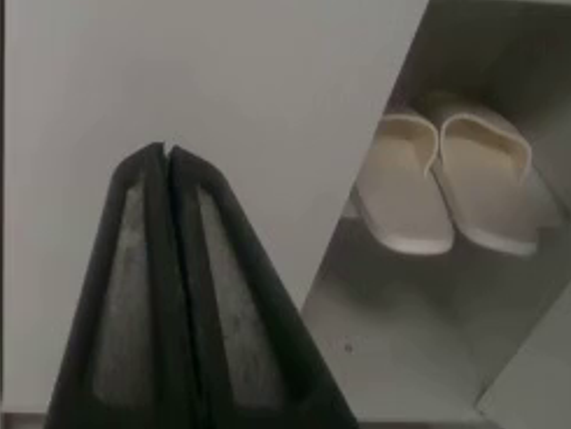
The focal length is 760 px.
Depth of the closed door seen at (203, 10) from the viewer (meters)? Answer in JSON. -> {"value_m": 0.30}
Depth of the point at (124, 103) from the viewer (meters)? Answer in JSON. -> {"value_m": 0.31}
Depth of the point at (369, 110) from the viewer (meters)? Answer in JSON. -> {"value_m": 0.36}
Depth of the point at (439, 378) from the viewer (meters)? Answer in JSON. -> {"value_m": 0.60}
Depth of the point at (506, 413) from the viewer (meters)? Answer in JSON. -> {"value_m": 0.57}
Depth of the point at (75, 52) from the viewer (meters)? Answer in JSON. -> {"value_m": 0.29}
